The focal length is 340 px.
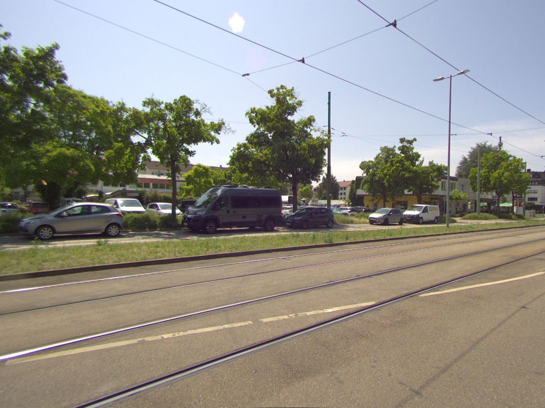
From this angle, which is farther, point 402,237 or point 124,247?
point 402,237

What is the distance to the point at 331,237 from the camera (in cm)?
1322

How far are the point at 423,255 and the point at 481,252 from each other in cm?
258

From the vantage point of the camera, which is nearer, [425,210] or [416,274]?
[416,274]

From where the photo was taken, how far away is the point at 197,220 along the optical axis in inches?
703

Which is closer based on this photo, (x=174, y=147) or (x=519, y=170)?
(x=174, y=147)

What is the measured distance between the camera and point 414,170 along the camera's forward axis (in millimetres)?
35953

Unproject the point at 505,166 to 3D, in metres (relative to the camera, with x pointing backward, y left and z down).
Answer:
(-51.25, -37.02, -5.77)

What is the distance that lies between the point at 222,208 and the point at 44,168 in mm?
22033

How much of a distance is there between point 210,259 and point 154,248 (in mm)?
1562

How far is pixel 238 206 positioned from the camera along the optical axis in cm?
1922

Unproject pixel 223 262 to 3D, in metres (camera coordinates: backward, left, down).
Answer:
(-8.48, 1.22, 1.40)

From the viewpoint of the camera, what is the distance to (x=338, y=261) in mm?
8747

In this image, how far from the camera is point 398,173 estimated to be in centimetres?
3667

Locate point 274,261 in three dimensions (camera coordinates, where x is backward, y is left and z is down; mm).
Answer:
(-8887, -54, 1462)

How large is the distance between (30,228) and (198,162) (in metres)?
34.7

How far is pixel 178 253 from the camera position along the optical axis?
29.2 feet

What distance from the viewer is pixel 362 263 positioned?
8.60 meters

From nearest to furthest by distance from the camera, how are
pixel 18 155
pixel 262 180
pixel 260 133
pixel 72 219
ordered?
pixel 72 219 < pixel 260 133 < pixel 18 155 < pixel 262 180

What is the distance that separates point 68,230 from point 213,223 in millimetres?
6523

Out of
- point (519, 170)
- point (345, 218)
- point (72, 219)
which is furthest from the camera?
point (519, 170)

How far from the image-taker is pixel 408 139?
3823 cm

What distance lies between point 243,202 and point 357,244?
29.1 ft
